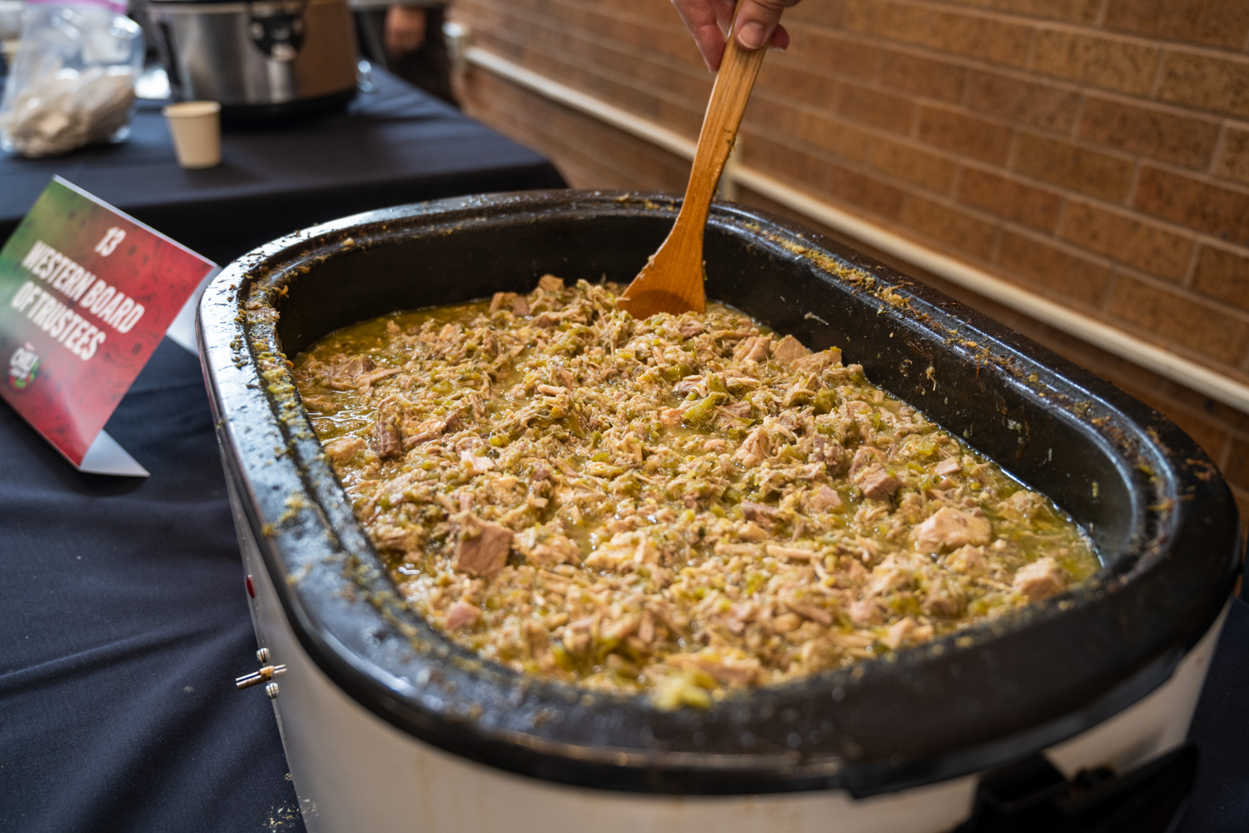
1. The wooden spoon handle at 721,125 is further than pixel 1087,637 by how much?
I'd say 29.8 cm.
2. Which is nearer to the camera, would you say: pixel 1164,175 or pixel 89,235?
Pixel 89,235 is nearer.
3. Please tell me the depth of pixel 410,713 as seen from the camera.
Its depth is about 39.4 cm.
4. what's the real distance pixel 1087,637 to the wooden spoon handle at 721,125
Straight line: 40.0 cm.
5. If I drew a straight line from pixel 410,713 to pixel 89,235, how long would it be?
The distance is about 45.2 cm.
